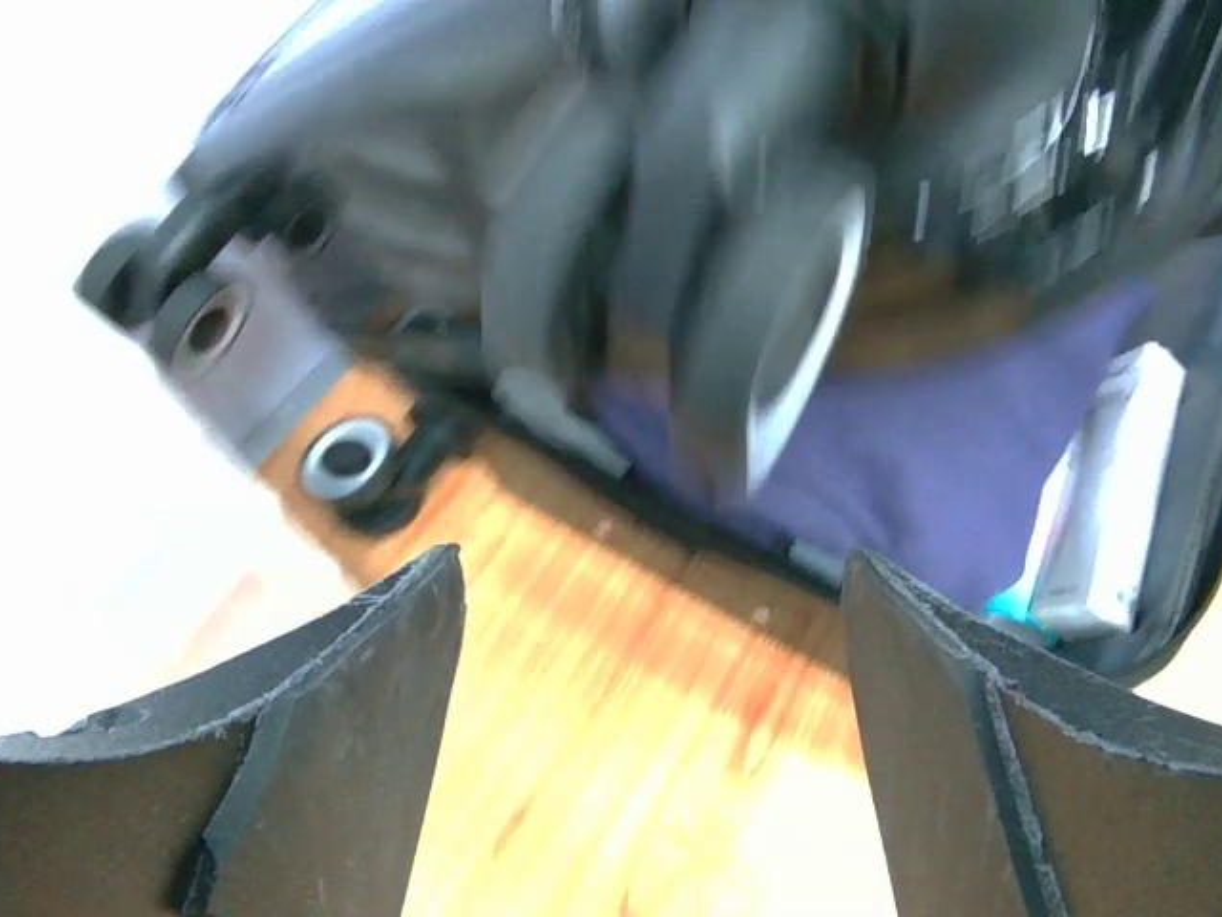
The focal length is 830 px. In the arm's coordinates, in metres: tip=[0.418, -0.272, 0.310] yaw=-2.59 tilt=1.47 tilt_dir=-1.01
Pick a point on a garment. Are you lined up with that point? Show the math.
Garment: at (921, 453)
Going straight down, the gripper lands at: (701, 835)
Error right in the picture ~ 0.099 m
Error up in the picture ~ 0.129 m
Picture right, in the arm's axes = (cos(yaw), sin(yaw)) = (cos(-2.59), sin(-2.59)) = (-0.852, -0.524)
Picture up, in the arm's axes = (-sin(yaw), cos(yaw)) = (0.524, -0.852)
Move = error right * picture right + error up * picture up = 0.099 * (-0.852, -0.524) + 0.129 * (0.524, -0.852) = (-0.017, -0.162) m
Goal = tip + move = (0.418, -0.272) + (-0.017, -0.162) = (0.401, -0.434) m
Distance to move = sqrt((-0.017)**2 + (-0.162)**2) = 0.163 m
Lined up (within 0.02 m)? 0.163 >= 0.02, so no
